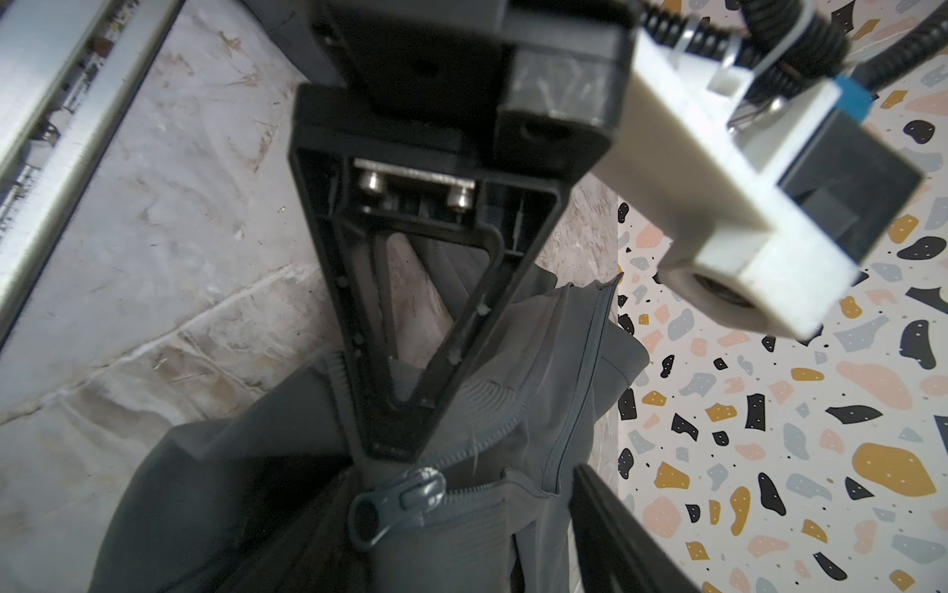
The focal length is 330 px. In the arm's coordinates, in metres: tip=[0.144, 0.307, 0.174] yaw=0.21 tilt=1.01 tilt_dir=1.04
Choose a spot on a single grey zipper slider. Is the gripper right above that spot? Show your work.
Single grey zipper slider: pixel (395, 505)
Spot straight below the gripper: (455, 480)
Offset right in the picture ≈ -0.017 m
Offset up in the picture ≈ -0.004 m
Picture right, in the arm's axes = (cos(yaw), sin(yaw)) = (cos(0.21), sin(0.21)) = (0.978, 0.208)
Picture up, in the arm's axes = (-sin(yaw), cos(yaw)) = (-0.208, 0.978)
Move = offset right · picture right + offset up · picture up = -0.017 · (0.978, 0.208) + (-0.004) · (-0.208, 0.978) = (-0.016, -0.007) m
Goal = tip + move = (0.144, 0.307) + (-0.016, -0.007) = (0.128, 0.300) m
Distance to move = √((-0.016)² + (-0.007)²) = 0.017 m
Lined up (within 0.02 m)? 0.017 < 0.02, so yes
